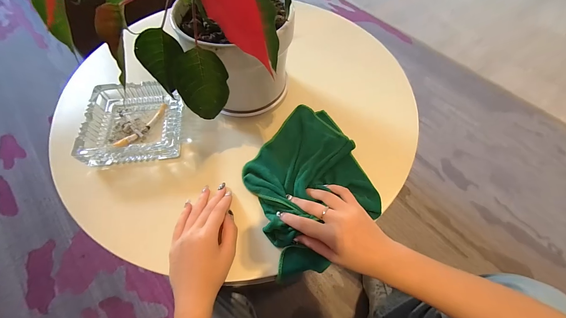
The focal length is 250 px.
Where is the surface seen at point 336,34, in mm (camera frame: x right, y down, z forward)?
(125, -290, 573)

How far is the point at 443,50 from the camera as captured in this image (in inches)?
53.59

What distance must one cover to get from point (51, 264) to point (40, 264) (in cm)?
3.2

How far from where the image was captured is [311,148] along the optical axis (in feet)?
1.348

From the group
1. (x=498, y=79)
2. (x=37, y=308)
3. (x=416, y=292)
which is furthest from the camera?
(x=498, y=79)

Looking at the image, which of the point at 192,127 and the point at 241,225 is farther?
the point at 192,127

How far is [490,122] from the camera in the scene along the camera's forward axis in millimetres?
1019

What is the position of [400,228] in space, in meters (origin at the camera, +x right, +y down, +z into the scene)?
(0.381, 0.224, 0.797)

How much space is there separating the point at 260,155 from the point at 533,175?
3.502 ft

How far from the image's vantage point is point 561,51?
4.248ft

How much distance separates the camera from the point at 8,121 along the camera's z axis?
964mm

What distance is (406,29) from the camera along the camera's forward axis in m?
1.421

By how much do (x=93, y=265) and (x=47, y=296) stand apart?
4.99 inches

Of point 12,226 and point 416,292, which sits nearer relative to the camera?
point 416,292

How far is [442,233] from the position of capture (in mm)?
796

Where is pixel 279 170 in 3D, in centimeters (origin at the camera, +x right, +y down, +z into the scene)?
(-0.5, 1.8, 39.4)

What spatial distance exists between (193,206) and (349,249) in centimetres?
22.6

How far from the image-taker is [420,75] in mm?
1170

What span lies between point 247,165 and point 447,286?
298 mm

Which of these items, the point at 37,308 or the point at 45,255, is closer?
the point at 37,308

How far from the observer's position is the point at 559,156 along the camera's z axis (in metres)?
0.946

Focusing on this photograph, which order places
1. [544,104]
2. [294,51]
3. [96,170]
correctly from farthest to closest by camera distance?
1. [544,104]
2. [294,51]
3. [96,170]

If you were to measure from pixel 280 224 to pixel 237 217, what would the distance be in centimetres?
7.1
